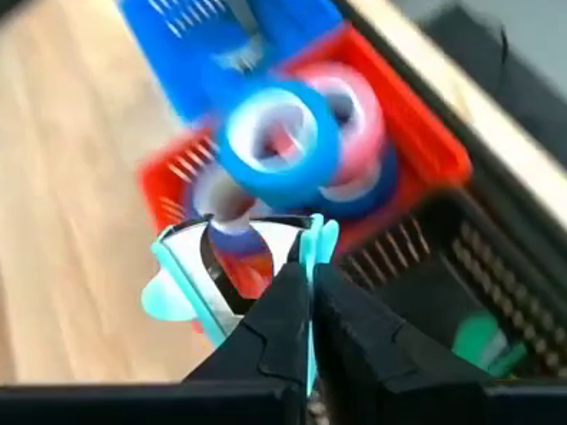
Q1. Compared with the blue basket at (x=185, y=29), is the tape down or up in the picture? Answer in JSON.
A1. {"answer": "down"}

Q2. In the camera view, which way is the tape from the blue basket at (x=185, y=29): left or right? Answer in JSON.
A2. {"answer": "right"}

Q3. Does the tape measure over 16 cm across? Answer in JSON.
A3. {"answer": false}

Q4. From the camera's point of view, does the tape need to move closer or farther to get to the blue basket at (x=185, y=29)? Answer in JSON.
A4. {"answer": "farther"}

